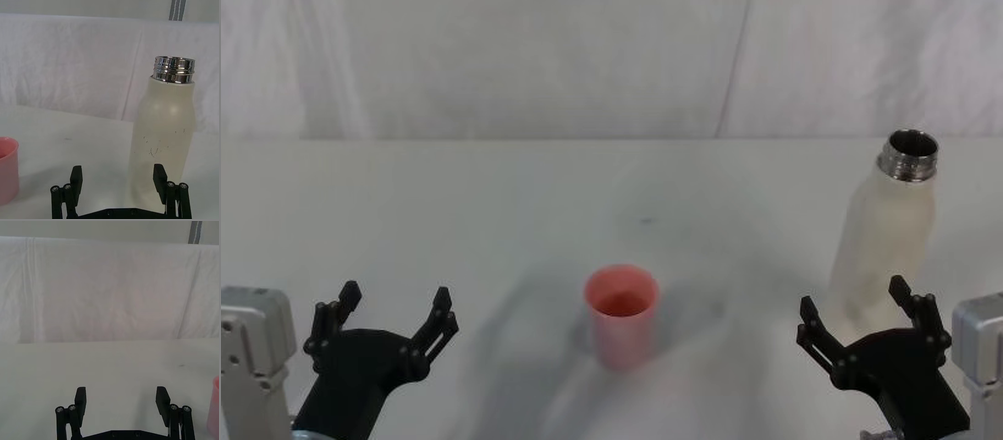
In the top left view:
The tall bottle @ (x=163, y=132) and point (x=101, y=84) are 441 mm apart.
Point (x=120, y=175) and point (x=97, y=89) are 349 mm apart.
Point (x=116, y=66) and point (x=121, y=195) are 406 mm apart.
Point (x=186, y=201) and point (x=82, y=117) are 480 mm apart.
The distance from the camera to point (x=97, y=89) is 621 mm.
